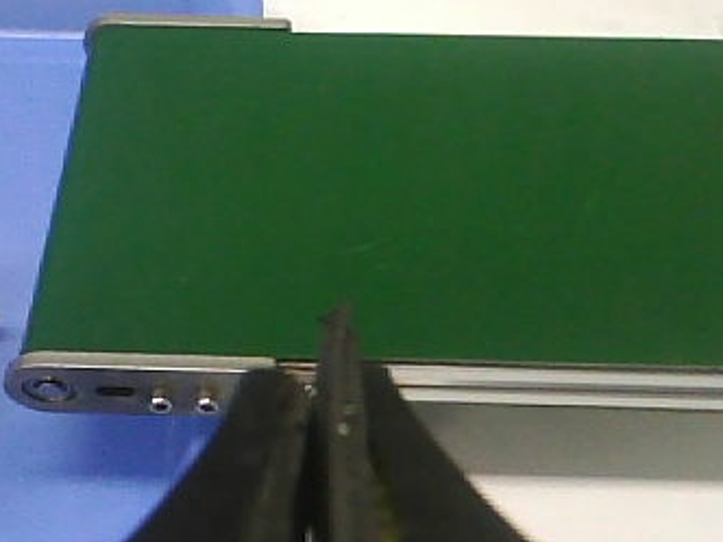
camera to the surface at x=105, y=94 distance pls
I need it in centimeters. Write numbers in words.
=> thirty-eight centimetres
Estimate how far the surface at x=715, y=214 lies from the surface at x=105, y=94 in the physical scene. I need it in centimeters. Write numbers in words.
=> twenty-two centimetres
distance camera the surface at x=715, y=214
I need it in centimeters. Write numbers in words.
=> thirty-six centimetres
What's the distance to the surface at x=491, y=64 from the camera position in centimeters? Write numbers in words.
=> forty centimetres
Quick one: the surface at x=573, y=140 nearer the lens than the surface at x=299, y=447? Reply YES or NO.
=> NO
